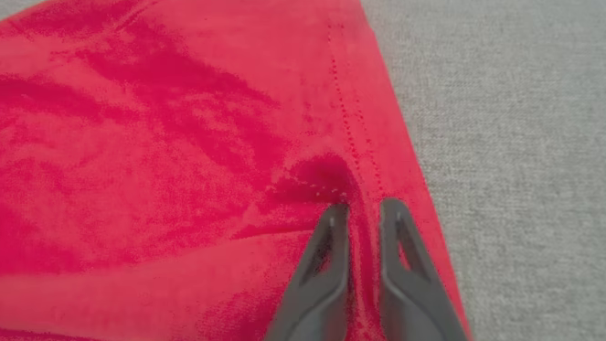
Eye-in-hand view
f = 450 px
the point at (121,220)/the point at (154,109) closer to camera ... the point at (121,220)
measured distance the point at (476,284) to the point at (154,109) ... 0.110 meters
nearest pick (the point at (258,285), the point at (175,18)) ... the point at (258,285)
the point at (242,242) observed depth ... 0.108 meters
